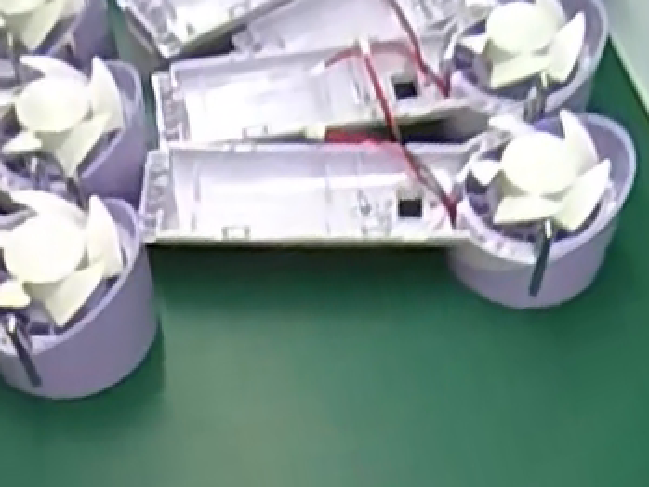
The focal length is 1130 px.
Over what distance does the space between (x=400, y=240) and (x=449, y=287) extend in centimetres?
2.5

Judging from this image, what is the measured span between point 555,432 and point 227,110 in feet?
0.594

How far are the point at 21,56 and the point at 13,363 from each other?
4.79 inches

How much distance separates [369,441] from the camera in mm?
413

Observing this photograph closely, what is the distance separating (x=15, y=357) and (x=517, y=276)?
0.570ft

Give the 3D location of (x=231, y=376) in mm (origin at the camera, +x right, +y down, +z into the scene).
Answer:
(-33, 48, 409)

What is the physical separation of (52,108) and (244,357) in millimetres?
112

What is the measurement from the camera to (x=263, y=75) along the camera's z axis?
457 mm

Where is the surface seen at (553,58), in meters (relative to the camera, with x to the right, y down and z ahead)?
(0.088, -0.070, 0.431)

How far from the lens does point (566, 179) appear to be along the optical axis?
39.0 cm

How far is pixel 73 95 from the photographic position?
1.350ft

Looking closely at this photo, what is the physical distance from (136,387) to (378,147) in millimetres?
126

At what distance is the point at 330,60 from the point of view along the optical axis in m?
0.444

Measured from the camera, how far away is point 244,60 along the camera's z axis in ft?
1.486

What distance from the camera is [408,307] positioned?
40.7 centimetres

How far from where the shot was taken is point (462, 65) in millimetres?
450

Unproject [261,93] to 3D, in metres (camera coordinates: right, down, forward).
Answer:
(-0.025, -0.061, 0.462)

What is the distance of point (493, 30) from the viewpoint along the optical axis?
0.437 metres
